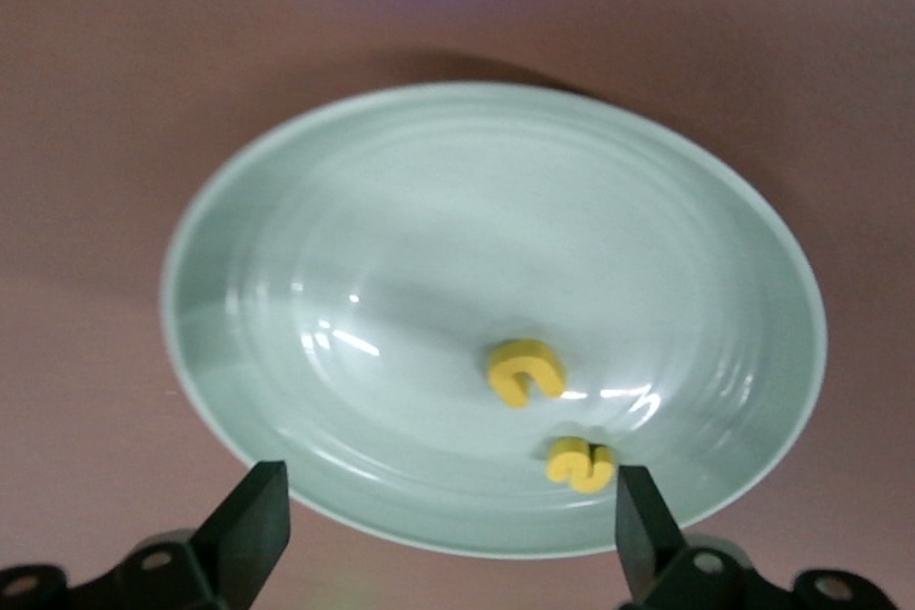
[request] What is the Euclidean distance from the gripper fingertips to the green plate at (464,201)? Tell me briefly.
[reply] Around 7.8 centimetres to the green plate.
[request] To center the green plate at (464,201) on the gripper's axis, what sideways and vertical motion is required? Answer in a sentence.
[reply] Move 0.2 centimetres to the right and 7.7 centimetres up.
